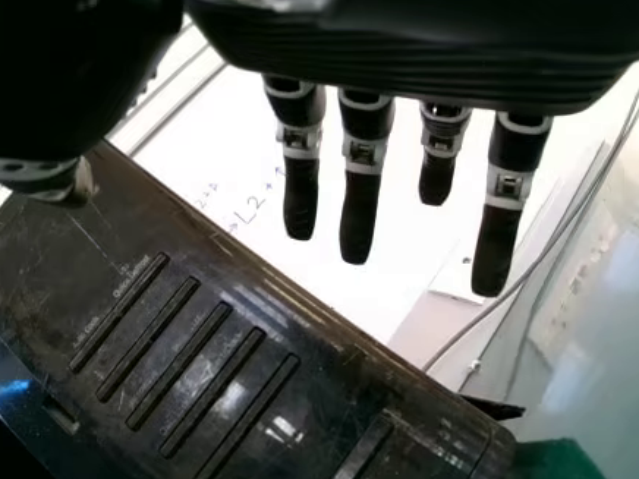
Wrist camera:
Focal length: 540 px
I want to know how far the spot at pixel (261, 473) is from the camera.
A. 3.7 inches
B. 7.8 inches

B. 7.8 inches

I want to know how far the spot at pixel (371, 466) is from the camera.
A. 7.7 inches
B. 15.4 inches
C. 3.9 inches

A. 7.7 inches

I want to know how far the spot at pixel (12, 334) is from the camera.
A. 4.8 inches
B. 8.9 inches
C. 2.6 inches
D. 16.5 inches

B. 8.9 inches

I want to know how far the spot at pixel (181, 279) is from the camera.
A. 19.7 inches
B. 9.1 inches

B. 9.1 inches

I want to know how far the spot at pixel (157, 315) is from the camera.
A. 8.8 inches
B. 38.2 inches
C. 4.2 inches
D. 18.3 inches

A. 8.8 inches

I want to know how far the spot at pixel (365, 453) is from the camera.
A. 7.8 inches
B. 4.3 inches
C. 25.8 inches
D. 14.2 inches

A. 7.8 inches

